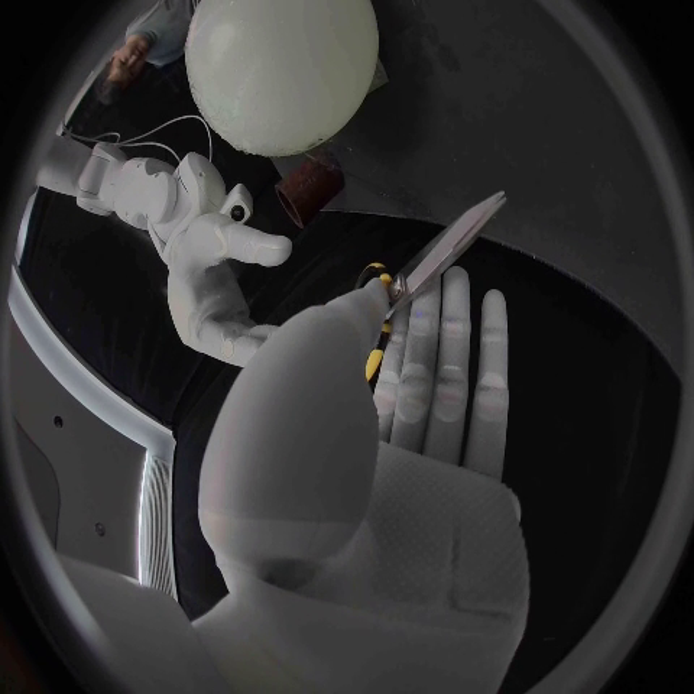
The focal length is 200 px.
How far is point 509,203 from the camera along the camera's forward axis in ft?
0.409

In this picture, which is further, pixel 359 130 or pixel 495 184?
pixel 359 130

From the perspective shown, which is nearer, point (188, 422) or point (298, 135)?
point (298, 135)

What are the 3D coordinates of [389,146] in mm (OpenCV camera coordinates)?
(49, -202, 194)

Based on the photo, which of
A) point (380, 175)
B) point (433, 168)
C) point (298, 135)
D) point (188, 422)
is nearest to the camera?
point (298, 135)

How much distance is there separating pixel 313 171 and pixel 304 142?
0.654 ft

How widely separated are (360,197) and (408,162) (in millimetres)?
148

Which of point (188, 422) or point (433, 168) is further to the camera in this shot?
point (188, 422)

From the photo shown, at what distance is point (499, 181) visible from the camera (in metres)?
0.121

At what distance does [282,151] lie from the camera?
5.23 inches

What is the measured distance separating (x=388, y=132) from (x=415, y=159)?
44 mm

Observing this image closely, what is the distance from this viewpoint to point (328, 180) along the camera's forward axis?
30.3 cm

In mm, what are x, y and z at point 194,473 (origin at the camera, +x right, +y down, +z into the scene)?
(-885, 569, 826)

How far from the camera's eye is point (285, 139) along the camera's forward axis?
118 mm

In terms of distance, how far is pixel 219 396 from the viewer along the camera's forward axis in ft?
3.202

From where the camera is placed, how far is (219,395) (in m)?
0.980

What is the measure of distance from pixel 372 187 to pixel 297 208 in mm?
130

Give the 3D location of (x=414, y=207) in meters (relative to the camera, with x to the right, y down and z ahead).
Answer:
(0.088, -0.157, 0.238)

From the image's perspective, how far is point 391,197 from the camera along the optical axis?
0.261 metres

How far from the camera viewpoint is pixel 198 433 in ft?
3.156

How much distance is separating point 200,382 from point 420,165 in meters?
1.560

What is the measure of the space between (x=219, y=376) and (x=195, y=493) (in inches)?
22.78

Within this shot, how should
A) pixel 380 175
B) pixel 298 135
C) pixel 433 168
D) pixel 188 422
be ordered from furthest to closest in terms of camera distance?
pixel 188 422 → pixel 380 175 → pixel 433 168 → pixel 298 135
